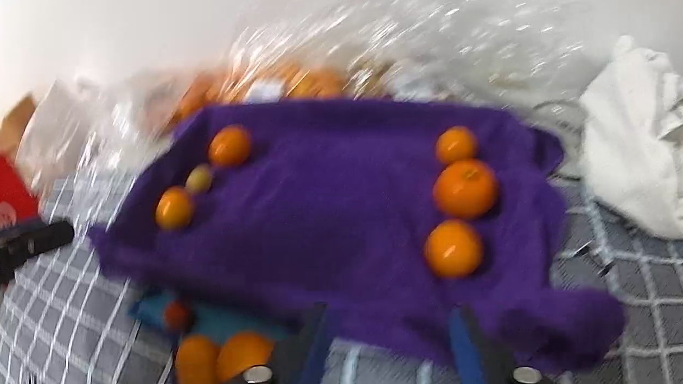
If you use the large orange at (466, 186) as a reference, is the white cloth at (641, 149) on the left or the right in the photo? right
If the robot picked up the oval fruit at (454, 247), which way would it have to carry it in the image to reach the white cloth at (641, 149), down or up? up
Compared with the white cloth at (641, 149), is the oval fruit at (454, 247) on the right or the left in the picture? left
To get to the oval fruit at (454, 247), does the large orange at (466, 186) need to travel up or down in the frame? down
Quick check: is the oval fruit at (454, 247) more than 5.4 cm wide? no
